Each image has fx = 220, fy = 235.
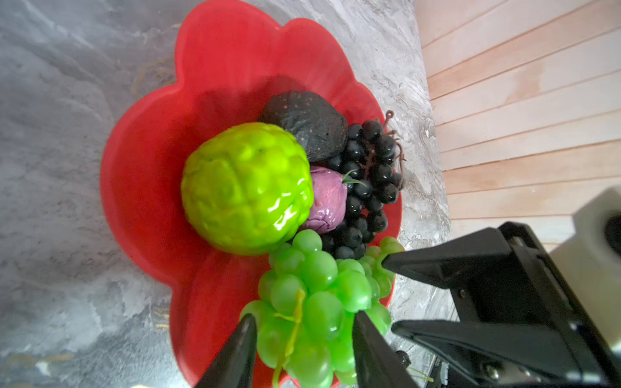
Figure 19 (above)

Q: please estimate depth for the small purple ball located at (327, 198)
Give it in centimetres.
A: 16.2
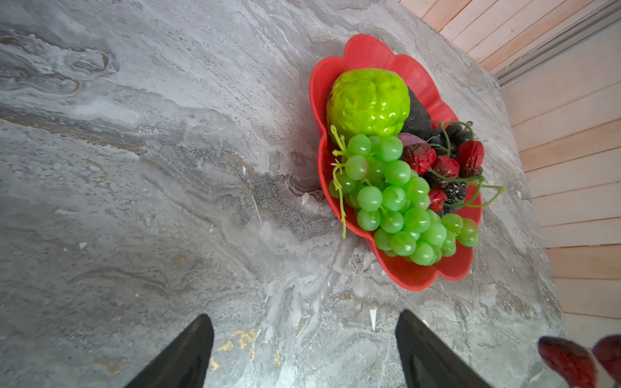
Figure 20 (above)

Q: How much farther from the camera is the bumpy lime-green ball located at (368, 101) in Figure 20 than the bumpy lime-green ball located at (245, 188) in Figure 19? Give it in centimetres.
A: 8.3
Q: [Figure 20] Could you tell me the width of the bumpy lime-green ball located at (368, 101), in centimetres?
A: 7.2
